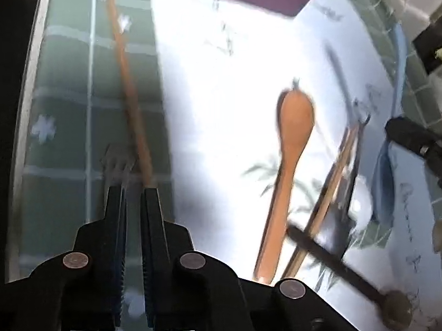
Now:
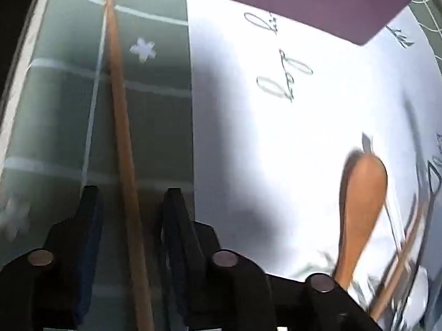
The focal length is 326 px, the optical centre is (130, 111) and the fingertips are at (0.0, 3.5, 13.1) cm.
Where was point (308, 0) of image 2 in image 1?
out of view
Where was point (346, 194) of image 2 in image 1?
[281, 117]
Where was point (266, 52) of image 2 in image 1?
[213, 25]
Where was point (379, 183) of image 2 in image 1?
[307, 109]
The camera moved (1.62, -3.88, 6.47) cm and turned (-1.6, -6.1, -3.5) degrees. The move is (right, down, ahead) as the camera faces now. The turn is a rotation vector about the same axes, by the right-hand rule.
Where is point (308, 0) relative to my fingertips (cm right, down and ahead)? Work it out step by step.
Same point in image 1: out of view, so can't triangulate
Depth by eye ≈ 18.4 cm
Right of the camera ≈ 11.8 cm
Down from the camera ≈ -7.4 cm
Offset = (right, down, depth) - fingertips = (11.8, -7.4, 18.4) - (0.0, 3.5, 13.1) = (11.8, -10.9, 5.3) cm
Between the fingers? no
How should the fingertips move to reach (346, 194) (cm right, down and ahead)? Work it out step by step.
Same point in image 1: (281, 117)
Lens distortion: too large to triangulate
Depth by eye ≈ 14.3 cm
Right of the camera ≈ 11.6 cm
Down from the camera ≈ 4.5 cm
Offset = (right, down, depth) - fingertips = (11.6, 4.5, 14.3) - (0.0, 3.5, 13.1) = (11.6, 1.0, 1.2) cm
Between the fingers? no
